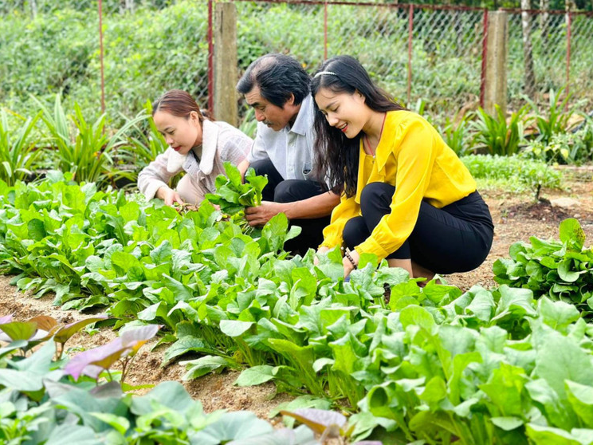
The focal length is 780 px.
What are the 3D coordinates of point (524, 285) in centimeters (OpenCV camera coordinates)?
(81, 22, 278)

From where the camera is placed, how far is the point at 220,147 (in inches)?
162

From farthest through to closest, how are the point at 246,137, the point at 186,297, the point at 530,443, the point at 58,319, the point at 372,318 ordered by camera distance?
the point at 246,137 > the point at 58,319 > the point at 186,297 > the point at 372,318 > the point at 530,443

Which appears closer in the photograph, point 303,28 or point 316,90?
point 316,90

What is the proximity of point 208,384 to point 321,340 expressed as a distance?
57cm

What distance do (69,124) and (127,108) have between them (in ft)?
2.52

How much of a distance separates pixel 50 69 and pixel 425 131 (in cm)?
915

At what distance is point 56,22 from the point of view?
474 inches

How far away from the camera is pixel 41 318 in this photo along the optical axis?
216 centimetres

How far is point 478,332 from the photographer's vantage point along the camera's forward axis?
6.70 ft

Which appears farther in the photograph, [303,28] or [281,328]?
[303,28]

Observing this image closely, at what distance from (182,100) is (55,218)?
2.94 feet

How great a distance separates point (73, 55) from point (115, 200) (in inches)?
311

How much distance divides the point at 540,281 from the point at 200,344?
3.93 feet

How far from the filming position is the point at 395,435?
6.08ft

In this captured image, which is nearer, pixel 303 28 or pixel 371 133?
pixel 371 133

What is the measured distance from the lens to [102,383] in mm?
1789

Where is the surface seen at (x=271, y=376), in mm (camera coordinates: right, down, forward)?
(-71, 432, 2205)

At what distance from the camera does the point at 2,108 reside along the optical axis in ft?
20.6

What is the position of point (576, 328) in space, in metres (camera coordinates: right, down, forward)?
(0.63, 0.24, 1.76)

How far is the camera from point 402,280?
8.23 feet

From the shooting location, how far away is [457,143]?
7.75m

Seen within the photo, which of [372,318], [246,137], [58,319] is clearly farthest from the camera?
[246,137]
